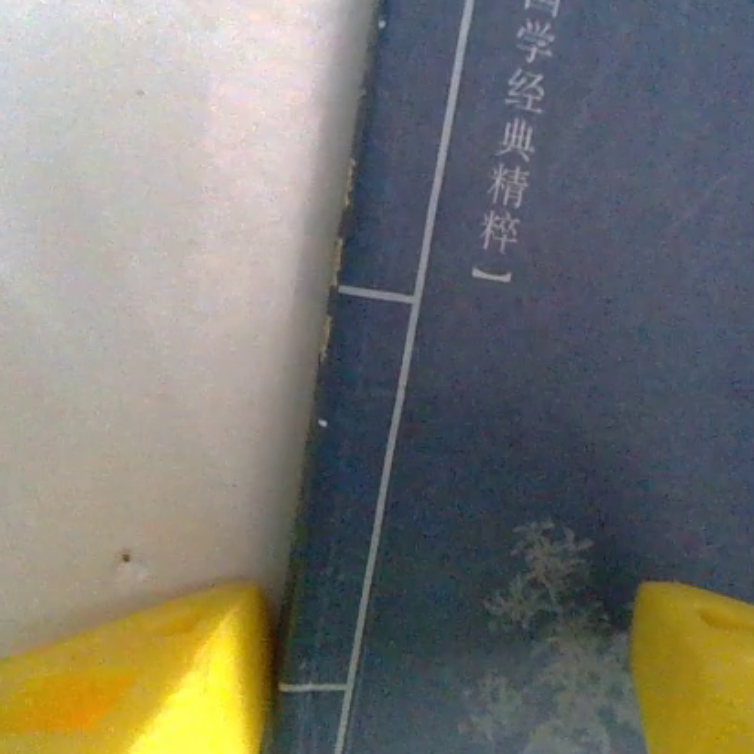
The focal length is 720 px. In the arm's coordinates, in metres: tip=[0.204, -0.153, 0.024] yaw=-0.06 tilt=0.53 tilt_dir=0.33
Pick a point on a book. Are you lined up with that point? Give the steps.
Book: pixel (674, 282)
Going straight down, the gripper lands at: (448, 621)
Error right in the image ≈ 0.030 m
Error up in the image ≈ 0.042 m
Image right, in the arm's axes = (cos(yaw), sin(yaw)) = (cos(-0.06), sin(-0.06)) = (0.998, -0.060)
Image up, in the arm's axes = (-sin(yaw), cos(yaw)) = (0.060, 0.998)
Move = error right × image right + error up × image up = 0.030 × (0.998, -0.060) + 0.042 × (0.060, 0.998) = (0.032, 0.040) m
Goal = tip + move = (0.204, -0.153) + (0.032, 0.040) = (0.236, -0.113) m
Length of the move = √(0.032² + 0.040²) = 0.051 m
Lined up (within 0.02 m)? 0.051 ≥ 0.02, so no
